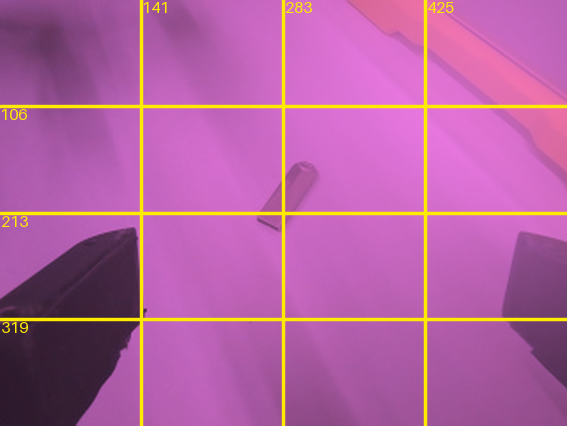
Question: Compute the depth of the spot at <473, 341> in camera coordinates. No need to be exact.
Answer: ~15 cm

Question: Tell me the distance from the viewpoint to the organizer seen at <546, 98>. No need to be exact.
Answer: ~17 cm

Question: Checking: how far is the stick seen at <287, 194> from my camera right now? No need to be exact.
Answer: ~18 cm

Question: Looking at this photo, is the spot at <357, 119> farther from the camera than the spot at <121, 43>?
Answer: No

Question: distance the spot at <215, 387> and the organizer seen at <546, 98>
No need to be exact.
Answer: ~19 cm

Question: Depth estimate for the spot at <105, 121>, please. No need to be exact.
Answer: ~23 cm

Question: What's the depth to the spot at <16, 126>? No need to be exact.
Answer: ~23 cm

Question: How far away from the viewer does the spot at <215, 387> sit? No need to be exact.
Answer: ~15 cm

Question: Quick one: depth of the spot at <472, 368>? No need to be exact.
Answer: ~14 cm

